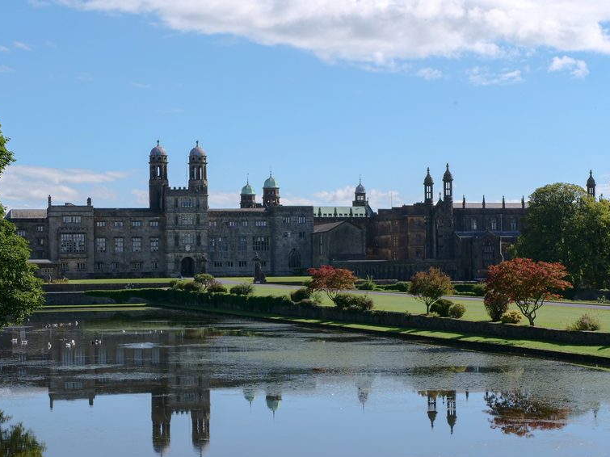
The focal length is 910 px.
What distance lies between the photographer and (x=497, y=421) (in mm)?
23245

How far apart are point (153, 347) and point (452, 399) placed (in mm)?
21221

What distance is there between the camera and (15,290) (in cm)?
3476

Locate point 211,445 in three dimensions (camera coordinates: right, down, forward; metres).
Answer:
(-2.17, 5.02, 21.02)

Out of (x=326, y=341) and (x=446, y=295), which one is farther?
(x=446, y=295)

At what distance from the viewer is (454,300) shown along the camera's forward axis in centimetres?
6959

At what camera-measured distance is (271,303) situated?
6805 cm

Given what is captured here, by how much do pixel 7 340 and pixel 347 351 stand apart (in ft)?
66.1

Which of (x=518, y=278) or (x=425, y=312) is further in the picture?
(x=425, y=312)

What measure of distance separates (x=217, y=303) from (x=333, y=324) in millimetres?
23019

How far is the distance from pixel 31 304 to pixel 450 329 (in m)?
22.0

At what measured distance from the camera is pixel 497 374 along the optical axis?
105ft

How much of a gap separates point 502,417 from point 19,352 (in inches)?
1062

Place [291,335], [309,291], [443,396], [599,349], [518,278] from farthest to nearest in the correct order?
[309,291] > [291,335] > [518,278] > [599,349] > [443,396]

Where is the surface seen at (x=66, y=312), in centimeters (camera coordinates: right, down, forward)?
(-2061, 723, 7880)

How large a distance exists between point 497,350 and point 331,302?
2835 centimetres

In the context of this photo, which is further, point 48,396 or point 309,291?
point 309,291

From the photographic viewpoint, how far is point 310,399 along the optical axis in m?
27.4

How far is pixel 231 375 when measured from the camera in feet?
108

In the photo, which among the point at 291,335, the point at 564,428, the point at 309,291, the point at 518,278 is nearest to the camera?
the point at 564,428

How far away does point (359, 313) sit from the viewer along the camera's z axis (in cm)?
5595

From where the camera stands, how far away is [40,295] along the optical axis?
38.6 m

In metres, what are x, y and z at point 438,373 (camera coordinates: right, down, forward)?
(4.79, 5.21, 32.70)
